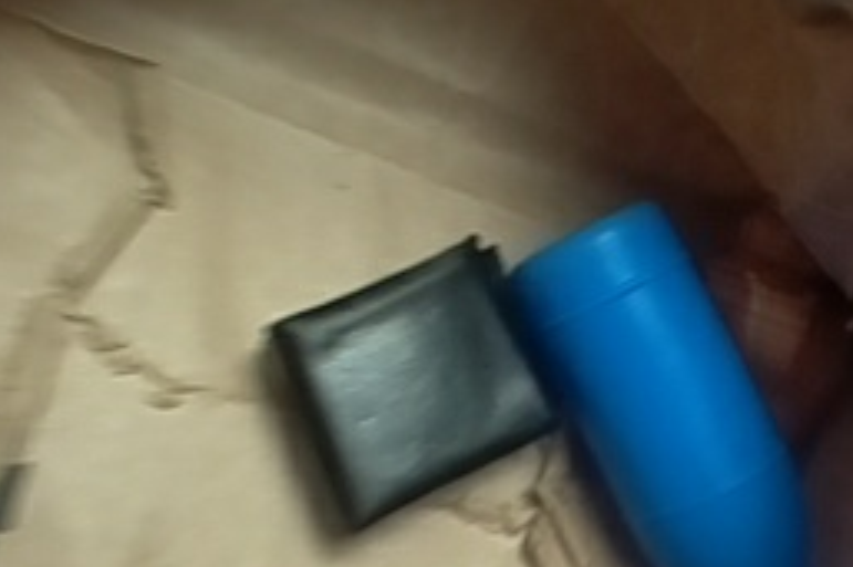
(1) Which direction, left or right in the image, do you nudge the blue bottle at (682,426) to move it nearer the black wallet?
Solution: Left.
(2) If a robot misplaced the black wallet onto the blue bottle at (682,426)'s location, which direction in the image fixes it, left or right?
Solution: Left.
